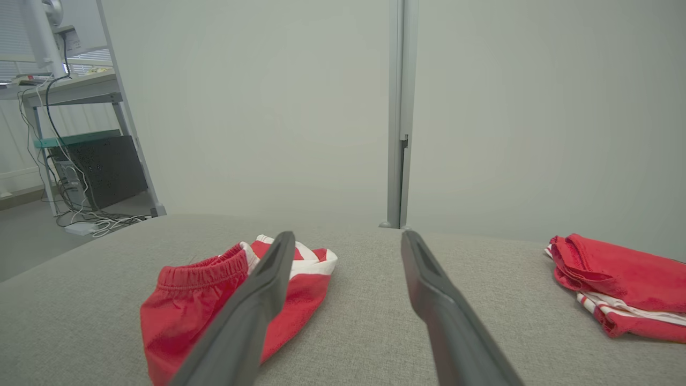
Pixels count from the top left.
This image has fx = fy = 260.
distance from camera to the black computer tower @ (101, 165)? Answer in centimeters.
178.6 centimeters
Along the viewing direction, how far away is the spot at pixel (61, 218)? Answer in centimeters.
161.5 centimeters
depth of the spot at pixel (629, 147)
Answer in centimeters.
54.9 centimeters
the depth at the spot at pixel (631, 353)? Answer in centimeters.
21.8 centimeters
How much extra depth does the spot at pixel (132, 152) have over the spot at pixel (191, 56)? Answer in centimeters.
133.4 centimeters
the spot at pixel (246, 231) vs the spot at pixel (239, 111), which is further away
The spot at pixel (239, 111)
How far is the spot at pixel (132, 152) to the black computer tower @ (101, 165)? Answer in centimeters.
41.3 centimeters
